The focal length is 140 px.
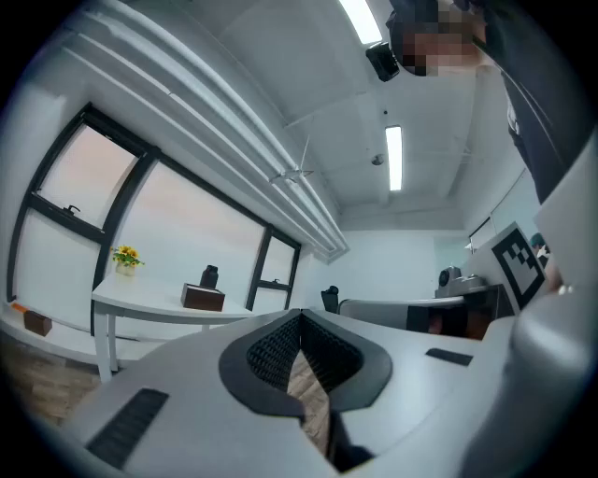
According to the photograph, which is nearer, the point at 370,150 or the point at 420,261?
the point at 370,150

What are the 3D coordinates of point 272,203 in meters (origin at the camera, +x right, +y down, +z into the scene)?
(-0.358, -0.499, 1.814)

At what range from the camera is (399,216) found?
2.954 meters

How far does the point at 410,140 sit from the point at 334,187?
6.080 ft

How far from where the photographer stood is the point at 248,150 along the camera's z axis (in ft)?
3.674

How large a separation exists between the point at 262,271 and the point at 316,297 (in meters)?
1.605

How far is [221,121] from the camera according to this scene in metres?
0.839

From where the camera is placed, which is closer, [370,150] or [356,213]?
[370,150]

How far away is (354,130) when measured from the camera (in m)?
1.860

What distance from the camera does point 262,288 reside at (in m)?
2.030

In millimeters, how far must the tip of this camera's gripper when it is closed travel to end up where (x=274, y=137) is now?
1316

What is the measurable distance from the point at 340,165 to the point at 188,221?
2741 mm

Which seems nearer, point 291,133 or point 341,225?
point 291,133

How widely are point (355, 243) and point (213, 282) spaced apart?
3088 millimetres

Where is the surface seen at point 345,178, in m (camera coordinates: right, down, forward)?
(1.011, -1.373, 2.896)

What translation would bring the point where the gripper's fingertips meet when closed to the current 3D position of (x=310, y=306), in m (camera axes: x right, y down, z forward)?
(0.227, 1.338, 2.694)

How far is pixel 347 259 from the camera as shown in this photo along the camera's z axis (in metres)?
3.276

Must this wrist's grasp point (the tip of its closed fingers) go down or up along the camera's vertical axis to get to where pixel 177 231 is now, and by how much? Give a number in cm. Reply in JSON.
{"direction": "up", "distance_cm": 13.9}

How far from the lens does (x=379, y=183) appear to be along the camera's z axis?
2.611 metres

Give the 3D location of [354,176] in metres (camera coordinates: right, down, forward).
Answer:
(1.190, -1.383, 2.790)

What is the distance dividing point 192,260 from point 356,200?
368.4 cm

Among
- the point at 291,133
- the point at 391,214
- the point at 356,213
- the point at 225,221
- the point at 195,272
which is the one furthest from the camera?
the point at 356,213

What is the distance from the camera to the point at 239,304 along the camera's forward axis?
1725mm

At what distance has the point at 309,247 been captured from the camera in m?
2.741

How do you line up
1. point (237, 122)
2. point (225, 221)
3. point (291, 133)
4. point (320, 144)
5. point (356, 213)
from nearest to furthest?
point (237, 122) → point (225, 221) → point (291, 133) → point (320, 144) → point (356, 213)

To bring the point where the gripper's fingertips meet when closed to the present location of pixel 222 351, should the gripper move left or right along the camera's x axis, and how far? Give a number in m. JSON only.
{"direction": "left", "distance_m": 0.046}

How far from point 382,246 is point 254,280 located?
2.773 m
